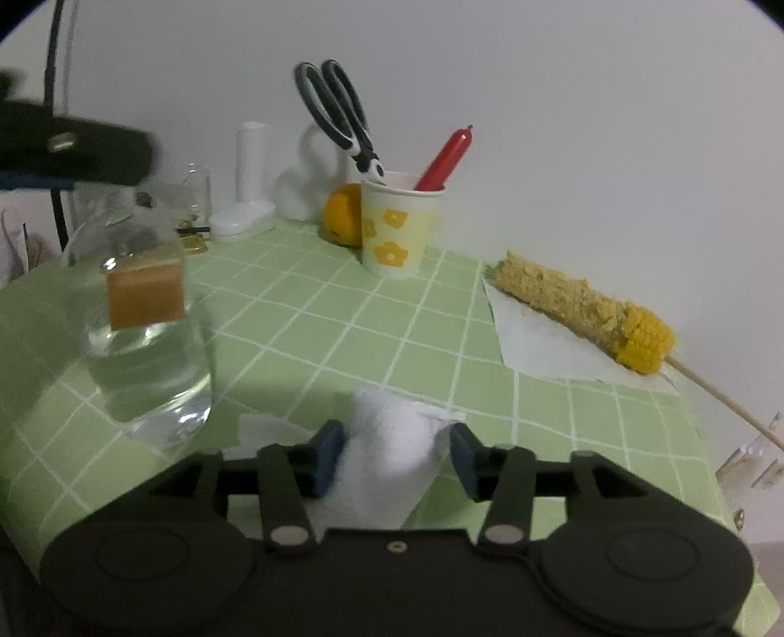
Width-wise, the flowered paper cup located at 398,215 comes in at 5.7 centimeters.
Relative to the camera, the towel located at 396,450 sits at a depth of 12.2 centimeters.
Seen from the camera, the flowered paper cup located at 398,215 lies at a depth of 26.7 centimeters.
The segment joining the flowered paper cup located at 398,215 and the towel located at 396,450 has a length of 19.7 centimeters.
